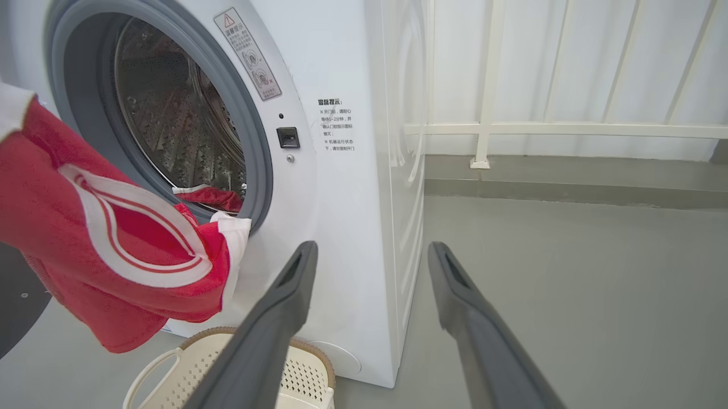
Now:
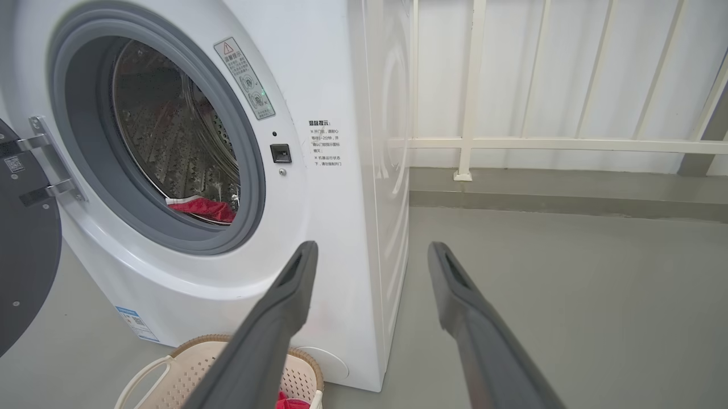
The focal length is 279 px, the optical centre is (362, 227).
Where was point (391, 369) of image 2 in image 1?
[404, 364]
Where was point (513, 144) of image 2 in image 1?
[535, 129]
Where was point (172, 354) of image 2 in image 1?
[181, 346]
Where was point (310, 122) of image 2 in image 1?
[320, 102]
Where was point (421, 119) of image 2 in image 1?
[436, 103]
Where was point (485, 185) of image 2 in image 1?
[503, 173]
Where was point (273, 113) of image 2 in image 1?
[279, 93]
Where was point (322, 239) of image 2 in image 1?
[332, 231]
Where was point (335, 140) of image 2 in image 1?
[348, 121]
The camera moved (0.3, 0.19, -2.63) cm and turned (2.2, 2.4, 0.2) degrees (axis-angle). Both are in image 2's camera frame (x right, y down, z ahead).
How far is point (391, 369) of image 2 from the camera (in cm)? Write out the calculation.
Same point in image 1: (404, 364)
Lens distortion: small
Without the rotation = (404, 364) rotated by (-2.2, -2.4, -0.2) degrees = (393, 377)
Parallax in y = 377 − 369 = 8 px, too small to triangulate
Depth by eye ≈ 59.0 cm
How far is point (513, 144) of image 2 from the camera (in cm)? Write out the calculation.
Same point in image 1: (535, 129)
Lens distortion: small
Without the rotation = (535, 129) rotated by (-2.2, -2.4, -0.2) degrees = (517, 143)
Parallax in x = 517 − 513 = 4 px, too small to triangulate
Depth by eye ≈ 114.0 cm
